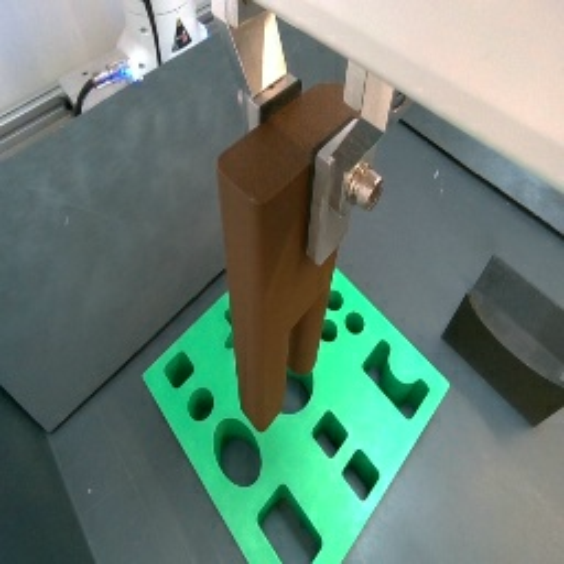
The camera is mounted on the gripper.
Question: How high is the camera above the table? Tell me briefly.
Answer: The lens's height over the table is 38.9 cm.

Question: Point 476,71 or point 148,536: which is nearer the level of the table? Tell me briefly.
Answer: The one that's lower is point 148,536.

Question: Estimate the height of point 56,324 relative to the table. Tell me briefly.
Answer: Point 56,324 is 6.3 cm above the table.

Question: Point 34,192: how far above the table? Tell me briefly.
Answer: Relative to the table, the height of point 34,192 is 14.1 cm.

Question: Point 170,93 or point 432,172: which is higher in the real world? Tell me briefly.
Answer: Of point 170,93 and point 432,172, point 170,93 is higher.

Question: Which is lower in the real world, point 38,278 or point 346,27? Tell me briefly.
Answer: Of point 38,278 and point 346,27, point 38,278 is lower.

